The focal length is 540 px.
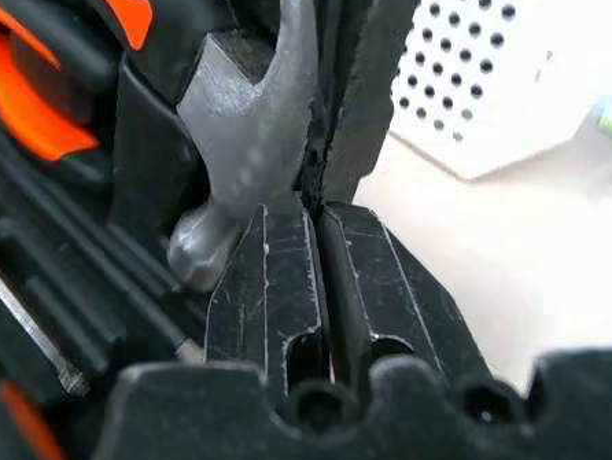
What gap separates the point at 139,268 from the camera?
15.7 centimetres

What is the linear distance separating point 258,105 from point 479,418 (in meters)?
0.070

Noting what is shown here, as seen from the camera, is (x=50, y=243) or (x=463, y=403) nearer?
(x=463, y=403)

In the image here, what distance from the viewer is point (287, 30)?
10.0 cm

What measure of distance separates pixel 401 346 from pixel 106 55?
11.1cm

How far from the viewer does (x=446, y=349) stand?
6.8 centimetres

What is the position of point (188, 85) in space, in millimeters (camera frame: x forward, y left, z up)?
(118, 26, 32)

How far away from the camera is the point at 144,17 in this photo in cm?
11.3

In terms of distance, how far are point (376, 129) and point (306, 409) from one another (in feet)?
0.218

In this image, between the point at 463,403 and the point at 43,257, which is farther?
the point at 43,257

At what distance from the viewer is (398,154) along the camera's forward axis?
0.344 metres

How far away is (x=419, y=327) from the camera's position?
69 mm

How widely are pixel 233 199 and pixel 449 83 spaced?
215mm

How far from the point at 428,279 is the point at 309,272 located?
0.017 m

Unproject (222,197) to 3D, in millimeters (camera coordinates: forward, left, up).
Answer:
(127, 20, 8)

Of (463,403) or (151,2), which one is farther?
(151,2)

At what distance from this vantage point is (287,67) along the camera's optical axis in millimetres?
101

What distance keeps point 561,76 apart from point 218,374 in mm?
308

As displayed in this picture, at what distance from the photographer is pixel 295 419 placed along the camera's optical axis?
0.202ft

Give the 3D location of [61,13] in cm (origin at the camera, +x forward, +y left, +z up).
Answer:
(14.1, 6.7, 6.0)

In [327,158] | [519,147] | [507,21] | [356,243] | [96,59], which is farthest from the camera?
[519,147]

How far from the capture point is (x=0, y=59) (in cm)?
18.0

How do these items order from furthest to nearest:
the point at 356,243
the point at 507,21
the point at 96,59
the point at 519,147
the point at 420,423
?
the point at 519,147, the point at 507,21, the point at 96,59, the point at 356,243, the point at 420,423
